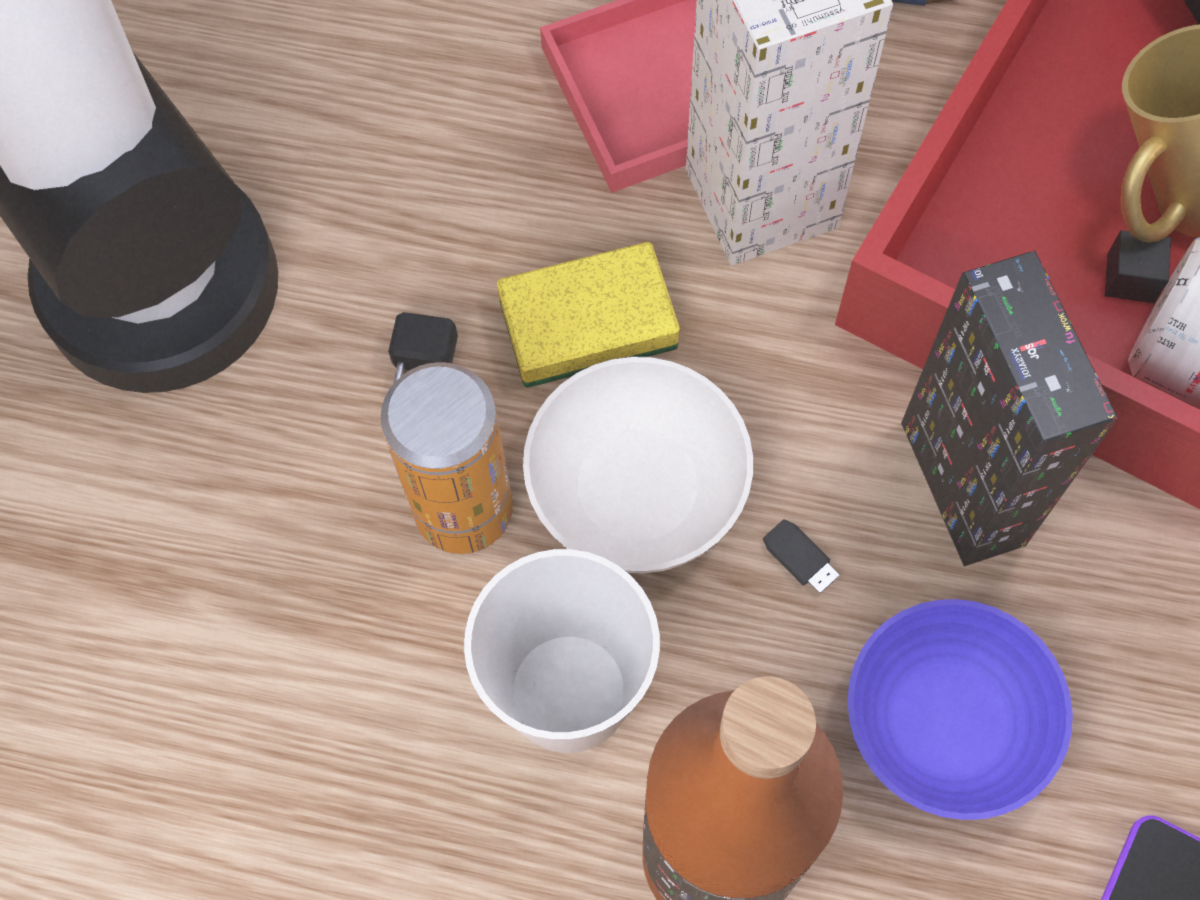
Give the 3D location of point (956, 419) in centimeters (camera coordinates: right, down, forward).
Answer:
(17.4, -1.5, 79.6)

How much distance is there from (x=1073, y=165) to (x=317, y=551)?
1.584ft

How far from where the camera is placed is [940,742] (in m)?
0.819

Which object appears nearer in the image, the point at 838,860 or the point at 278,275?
the point at 838,860

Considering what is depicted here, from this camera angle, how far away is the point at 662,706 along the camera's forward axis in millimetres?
832

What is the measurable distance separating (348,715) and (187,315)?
233 mm

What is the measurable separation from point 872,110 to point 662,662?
357 millimetres

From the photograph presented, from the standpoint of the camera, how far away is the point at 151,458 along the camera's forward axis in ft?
2.910

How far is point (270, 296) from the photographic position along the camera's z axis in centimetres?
90.7

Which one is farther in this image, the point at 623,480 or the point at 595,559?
the point at 623,480

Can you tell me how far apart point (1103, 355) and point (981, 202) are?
113 millimetres

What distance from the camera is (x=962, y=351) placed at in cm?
75.8

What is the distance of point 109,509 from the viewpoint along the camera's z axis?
87.6 cm

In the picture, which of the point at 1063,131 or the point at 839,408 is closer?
the point at 839,408

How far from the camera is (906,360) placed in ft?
2.957

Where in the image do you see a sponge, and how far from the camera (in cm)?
[588, 313], 88.7 cm

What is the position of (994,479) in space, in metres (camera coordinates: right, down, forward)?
(0.186, 0.014, 0.769)

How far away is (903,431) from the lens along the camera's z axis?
887 mm
